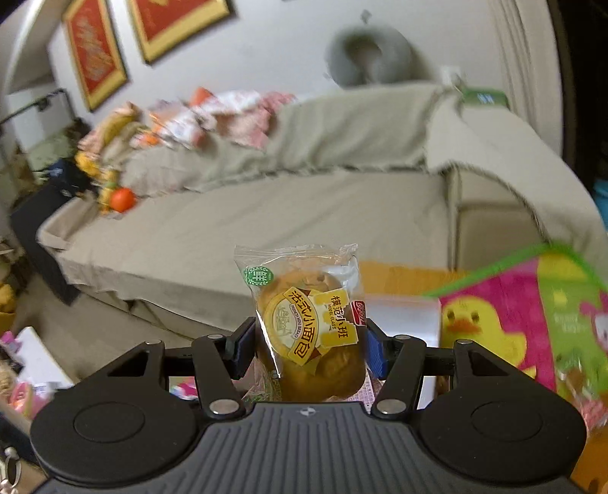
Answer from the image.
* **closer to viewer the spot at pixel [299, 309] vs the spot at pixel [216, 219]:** the spot at pixel [299, 309]
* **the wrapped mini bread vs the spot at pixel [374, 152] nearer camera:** the wrapped mini bread
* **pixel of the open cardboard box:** open cardboard box not found
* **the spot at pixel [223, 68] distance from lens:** 1.13 metres
